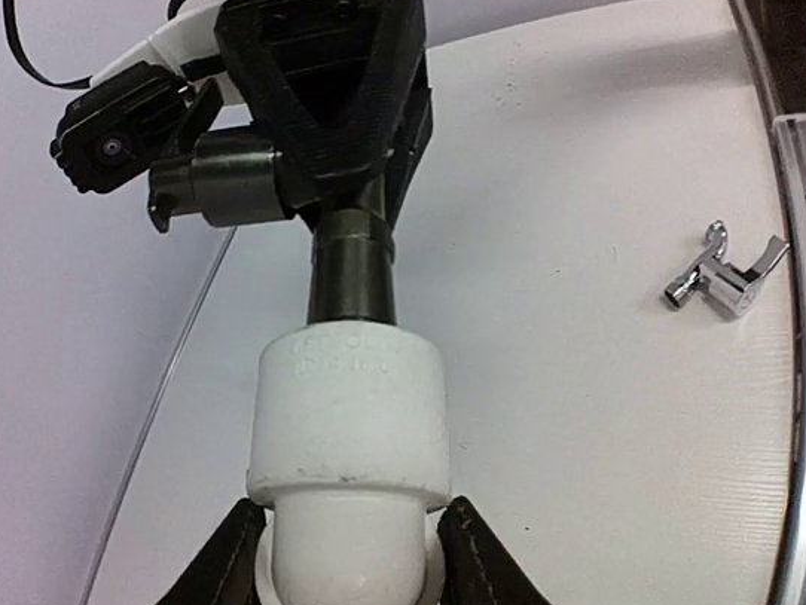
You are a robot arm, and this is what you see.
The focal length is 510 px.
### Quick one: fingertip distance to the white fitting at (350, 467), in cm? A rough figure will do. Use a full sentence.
From the end effector fingertips to the white fitting at (350, 467) it is 3 centimeters.

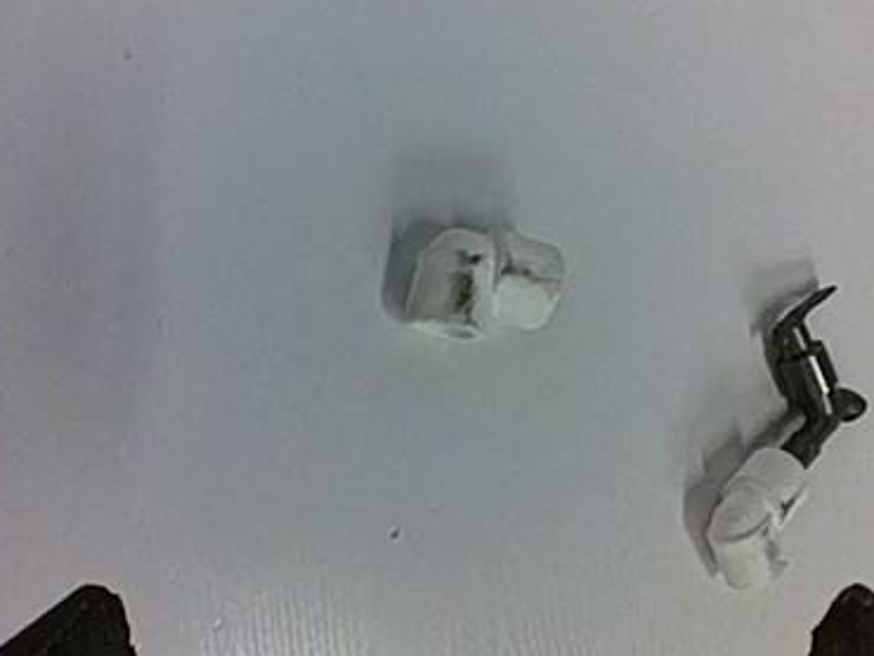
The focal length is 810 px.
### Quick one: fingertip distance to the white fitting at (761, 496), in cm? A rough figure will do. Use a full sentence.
From the end effector fingertips to the white fitting at (761, 496) it is 31 centimeters.

